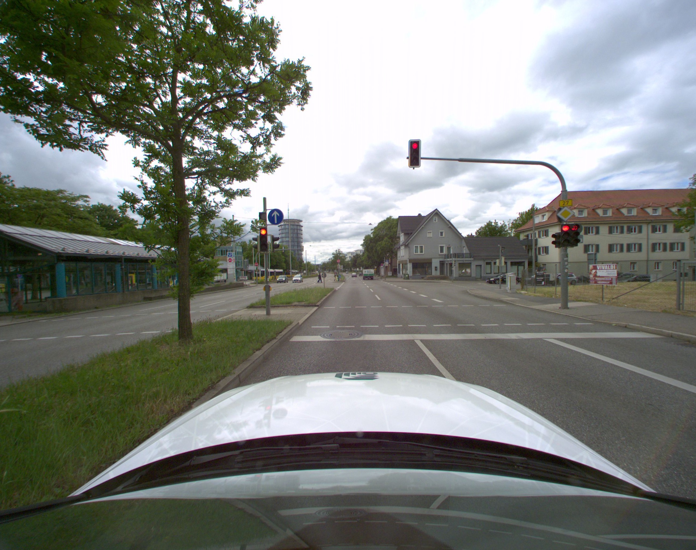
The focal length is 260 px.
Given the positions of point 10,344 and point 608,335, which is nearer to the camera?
point 608,335

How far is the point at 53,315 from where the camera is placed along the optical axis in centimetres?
1229

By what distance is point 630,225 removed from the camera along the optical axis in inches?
1612

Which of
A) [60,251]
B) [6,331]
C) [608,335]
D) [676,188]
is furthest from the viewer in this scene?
[676,188]

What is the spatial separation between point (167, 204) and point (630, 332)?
1038 centimetres

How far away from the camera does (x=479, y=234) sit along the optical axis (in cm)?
5309

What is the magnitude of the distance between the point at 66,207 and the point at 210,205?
98.7 ft

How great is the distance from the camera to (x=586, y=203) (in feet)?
142

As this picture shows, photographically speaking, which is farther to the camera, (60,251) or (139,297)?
(139,297)

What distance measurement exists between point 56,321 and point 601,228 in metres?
60.4

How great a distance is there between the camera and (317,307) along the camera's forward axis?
446 inches

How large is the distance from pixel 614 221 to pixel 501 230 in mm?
15541

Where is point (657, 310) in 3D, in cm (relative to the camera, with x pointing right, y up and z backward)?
(987, -119, -843)

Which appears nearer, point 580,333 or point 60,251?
point 580,333

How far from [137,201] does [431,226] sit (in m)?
44.9

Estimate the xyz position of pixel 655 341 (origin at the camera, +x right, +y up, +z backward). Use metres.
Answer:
(6.50, -1.44, -5.59)

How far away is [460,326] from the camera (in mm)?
7194

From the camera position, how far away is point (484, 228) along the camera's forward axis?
5186 centimetres

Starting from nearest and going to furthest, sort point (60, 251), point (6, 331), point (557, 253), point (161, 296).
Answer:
point (6, 331), point (60, 251), point (161, 296), point (557, 253)

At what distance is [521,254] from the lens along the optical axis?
41.4 metres

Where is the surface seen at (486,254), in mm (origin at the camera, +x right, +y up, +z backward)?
(21307, 2999, -41412)

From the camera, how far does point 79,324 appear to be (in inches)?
376

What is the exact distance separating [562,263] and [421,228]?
2252 cm
